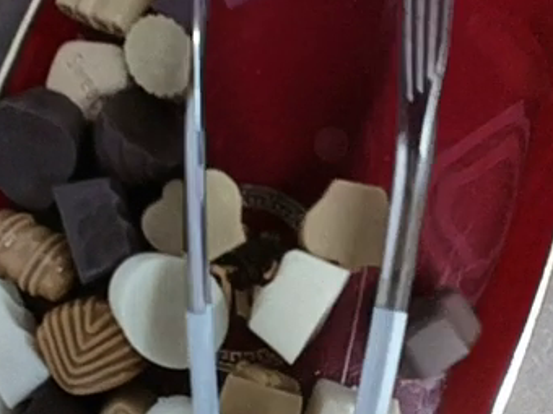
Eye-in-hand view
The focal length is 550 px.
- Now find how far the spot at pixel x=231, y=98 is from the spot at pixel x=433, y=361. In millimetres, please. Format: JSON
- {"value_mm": 95}
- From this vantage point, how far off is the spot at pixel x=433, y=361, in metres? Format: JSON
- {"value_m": 0.139}
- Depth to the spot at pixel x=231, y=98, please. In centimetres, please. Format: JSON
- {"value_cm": 16.3}
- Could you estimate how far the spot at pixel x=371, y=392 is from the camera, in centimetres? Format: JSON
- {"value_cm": 11.0}
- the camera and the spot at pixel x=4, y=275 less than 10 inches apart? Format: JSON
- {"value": true}
